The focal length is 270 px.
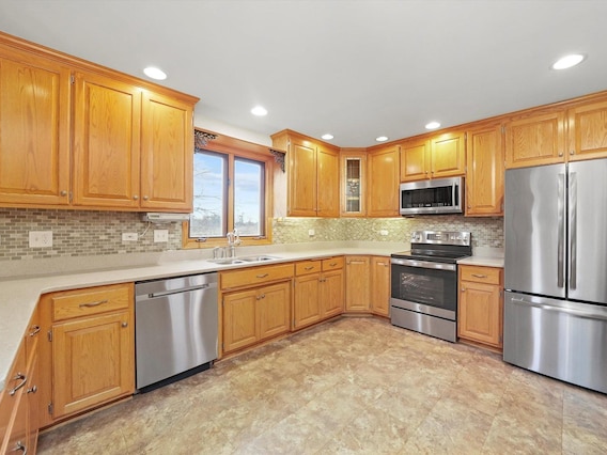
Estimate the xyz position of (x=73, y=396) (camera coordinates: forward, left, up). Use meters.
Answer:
(1.79, 1.43, -1.06)

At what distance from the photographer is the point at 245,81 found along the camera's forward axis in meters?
2.20

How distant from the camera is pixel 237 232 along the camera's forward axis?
3163 mm

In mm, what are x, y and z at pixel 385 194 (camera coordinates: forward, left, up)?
(3782, -1151, 455)

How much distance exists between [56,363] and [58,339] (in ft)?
0.48

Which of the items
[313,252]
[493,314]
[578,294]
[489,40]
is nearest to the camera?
[489,40]

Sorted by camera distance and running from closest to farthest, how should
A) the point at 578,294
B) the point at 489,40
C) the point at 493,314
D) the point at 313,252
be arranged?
the point at 489,40 → the point at 578,294 → the point at 493,314 → the point at 313,252

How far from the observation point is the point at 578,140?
2319mm

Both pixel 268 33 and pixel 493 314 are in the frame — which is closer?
pixel 268 33

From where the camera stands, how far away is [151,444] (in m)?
1.62

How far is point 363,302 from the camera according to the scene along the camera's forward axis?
370cm

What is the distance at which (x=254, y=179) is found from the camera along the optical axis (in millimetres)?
3609

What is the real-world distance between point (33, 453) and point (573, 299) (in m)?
3.62

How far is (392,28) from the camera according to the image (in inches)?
60.7

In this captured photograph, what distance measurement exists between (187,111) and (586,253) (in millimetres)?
3503

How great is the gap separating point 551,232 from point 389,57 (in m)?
1.95

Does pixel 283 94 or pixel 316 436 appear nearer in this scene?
pixel 316 436

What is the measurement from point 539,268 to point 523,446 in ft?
4.61

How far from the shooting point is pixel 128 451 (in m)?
1.58

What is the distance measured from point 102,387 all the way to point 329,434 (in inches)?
59.8

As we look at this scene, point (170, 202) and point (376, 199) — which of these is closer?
point (170, 202)

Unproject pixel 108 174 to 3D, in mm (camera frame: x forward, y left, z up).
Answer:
(2131, 1453, 396)

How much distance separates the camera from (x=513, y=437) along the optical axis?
159 centimetres
